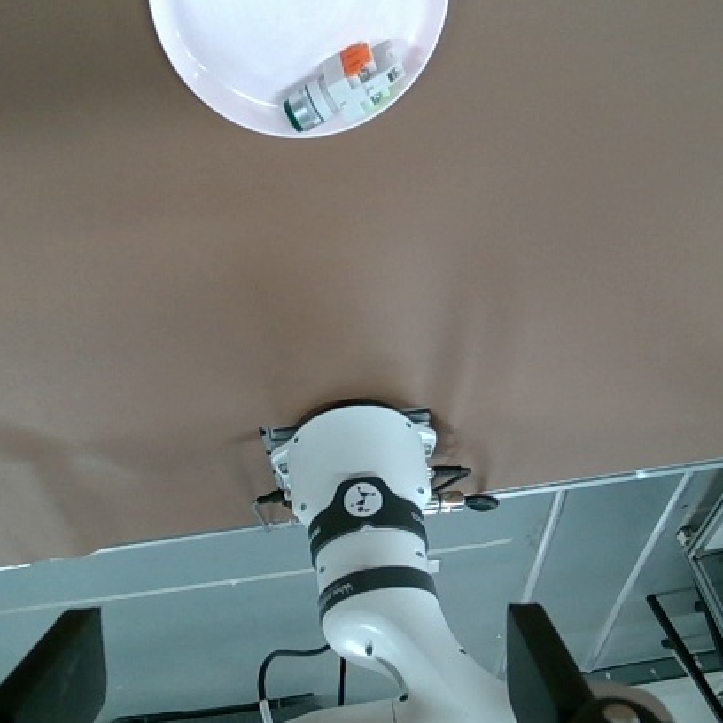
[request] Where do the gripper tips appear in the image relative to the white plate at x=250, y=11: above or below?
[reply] below
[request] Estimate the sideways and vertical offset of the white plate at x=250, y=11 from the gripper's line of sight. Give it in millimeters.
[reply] 50 millimetres to the left, then 254 millimetres up
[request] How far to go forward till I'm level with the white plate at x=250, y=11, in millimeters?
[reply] 303 millimetres
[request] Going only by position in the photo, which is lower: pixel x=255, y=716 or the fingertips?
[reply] pixel x=255, y=716
